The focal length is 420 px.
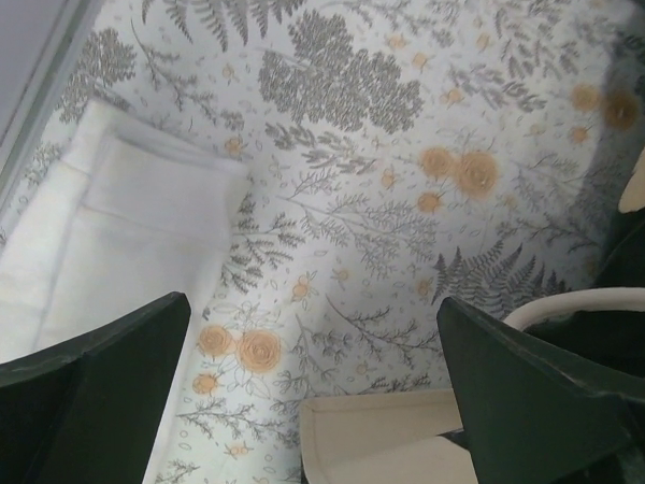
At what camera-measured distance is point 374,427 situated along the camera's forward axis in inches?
13.22

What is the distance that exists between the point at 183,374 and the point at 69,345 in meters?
0.292

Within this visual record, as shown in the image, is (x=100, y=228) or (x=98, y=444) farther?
(x=100, y=228)

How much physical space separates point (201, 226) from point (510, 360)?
0.927ft

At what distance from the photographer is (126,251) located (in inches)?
13.16

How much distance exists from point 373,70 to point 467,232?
0.177 metres

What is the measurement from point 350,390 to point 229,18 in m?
0.356

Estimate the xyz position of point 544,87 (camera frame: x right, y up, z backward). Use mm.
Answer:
(221, 153, -417)

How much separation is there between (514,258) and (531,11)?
0.246m

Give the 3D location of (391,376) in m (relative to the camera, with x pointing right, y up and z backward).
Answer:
(0.065, -0.127, -0.390)

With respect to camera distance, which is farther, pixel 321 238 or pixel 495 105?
pixel 495 105

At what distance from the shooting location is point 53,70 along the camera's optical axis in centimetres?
36.3

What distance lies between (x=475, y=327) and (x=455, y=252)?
0.296 metres

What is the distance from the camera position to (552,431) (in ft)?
0.257

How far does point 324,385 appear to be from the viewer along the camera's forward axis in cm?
38.1

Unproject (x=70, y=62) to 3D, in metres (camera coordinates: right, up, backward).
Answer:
(-0.219, 0.156, -0.362)

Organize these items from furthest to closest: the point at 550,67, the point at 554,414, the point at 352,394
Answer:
the point at 550,67 → the point at 352,394 → the point at 554,414

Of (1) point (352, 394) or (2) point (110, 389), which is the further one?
(1) point (352, 394)

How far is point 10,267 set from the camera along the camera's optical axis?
1.110 feet

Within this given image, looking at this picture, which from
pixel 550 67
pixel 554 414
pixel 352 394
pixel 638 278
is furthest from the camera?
pixel 550 67

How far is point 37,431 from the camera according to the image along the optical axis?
2.75 inches

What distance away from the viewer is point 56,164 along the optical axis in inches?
13.47

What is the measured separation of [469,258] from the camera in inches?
15.83
